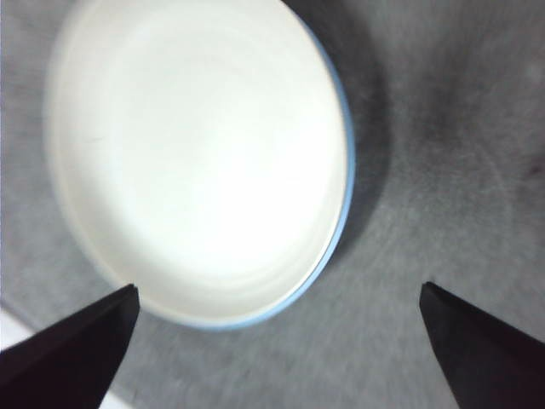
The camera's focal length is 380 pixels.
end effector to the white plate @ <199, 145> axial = 13.0 centimetres
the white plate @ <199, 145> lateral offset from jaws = Left: 5.0 centimetres
